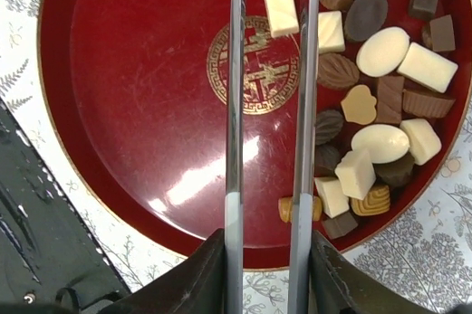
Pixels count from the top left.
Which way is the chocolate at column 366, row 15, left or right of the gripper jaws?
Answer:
right
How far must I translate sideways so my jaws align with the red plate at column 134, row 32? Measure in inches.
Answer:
left: 4.0 in
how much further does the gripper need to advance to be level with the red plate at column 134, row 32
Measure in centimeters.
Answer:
19.4 cm
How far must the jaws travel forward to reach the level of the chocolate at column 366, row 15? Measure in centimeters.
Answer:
17.7 cm
